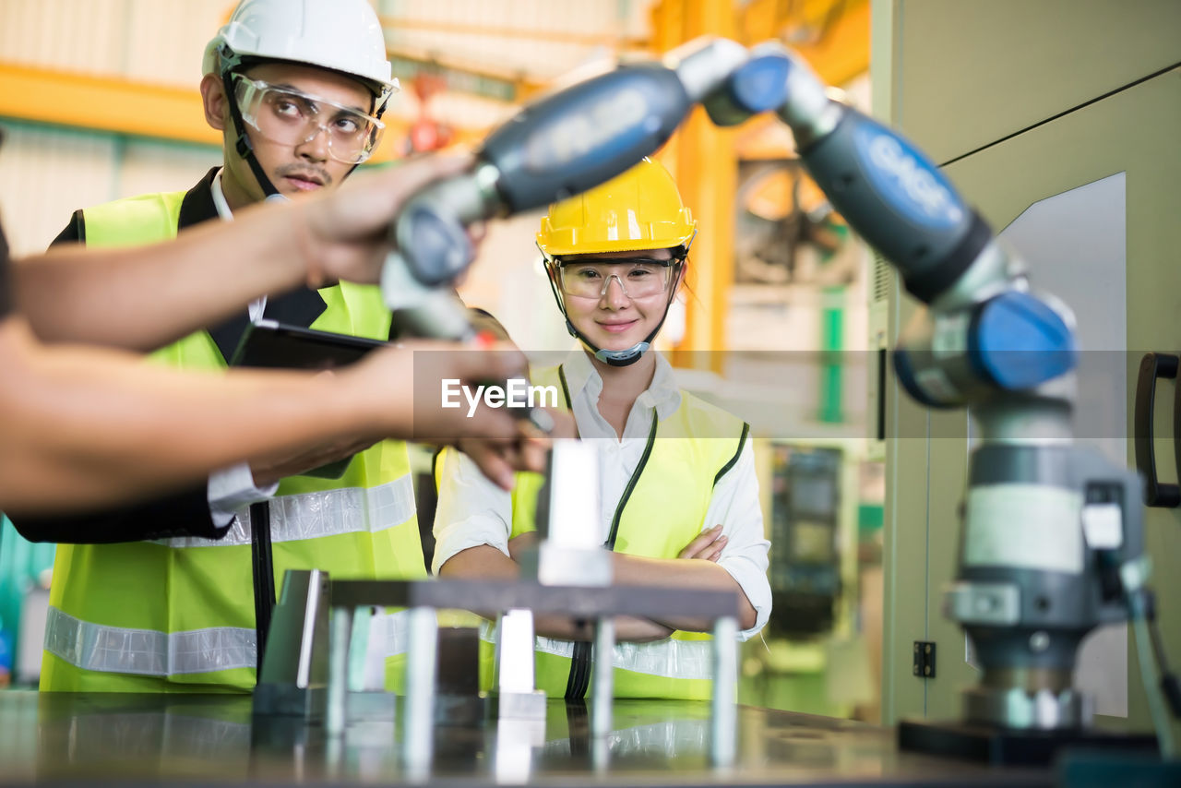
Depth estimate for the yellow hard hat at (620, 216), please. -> 229 cm
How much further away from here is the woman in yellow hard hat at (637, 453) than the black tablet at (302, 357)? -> 58 cm
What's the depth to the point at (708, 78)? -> 144 cm
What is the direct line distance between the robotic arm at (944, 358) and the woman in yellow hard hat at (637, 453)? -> 90 cm
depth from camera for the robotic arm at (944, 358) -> 145 cm
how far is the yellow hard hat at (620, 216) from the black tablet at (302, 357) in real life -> 69 cm
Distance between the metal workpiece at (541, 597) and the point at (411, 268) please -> 29 cm
